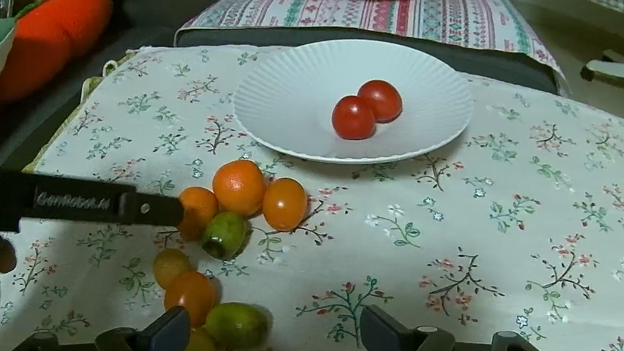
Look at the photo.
> Tell me whether the floral cloth near (x=523, y=237) is left or right of the green fruit near (x=224, y=235) in the image.
right
> With the white ribbed plate near (x=278, y=90) as reference, answer right or left: where is the floral cloth near (x=523, y=237) in the image?
right
> So to get the white ribbed plate near (x=278, y=90) to the floral cloth near (x=523, y=237), are we moving it closer to the camera or farther from the camera?
closer
